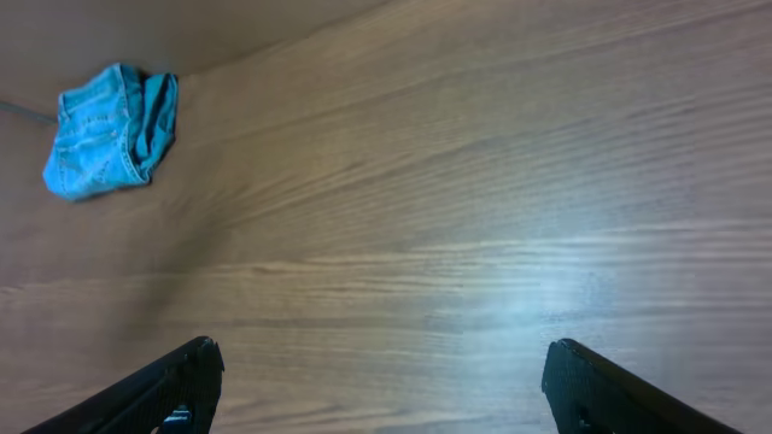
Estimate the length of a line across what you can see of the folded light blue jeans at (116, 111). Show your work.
Actual size ≈ 23.2 cm
Edges: (101, 194), (125, 66)
Size in pixels = √((125 - 101)² + (194 - 66)²) = 130 px
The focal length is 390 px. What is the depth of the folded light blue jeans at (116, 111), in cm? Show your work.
Distance from the camera = focal length · actual size / size in pixels = 390 · 23.2 / 130 = 69.6 cm
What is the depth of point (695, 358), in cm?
30.8
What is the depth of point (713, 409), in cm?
29.5
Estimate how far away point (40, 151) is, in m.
0.883
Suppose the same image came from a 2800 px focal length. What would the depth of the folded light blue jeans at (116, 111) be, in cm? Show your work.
Distance from the camera = focal length · actual size / size in pixels = 2800 · 23.2 / 130 = 499.7 cm
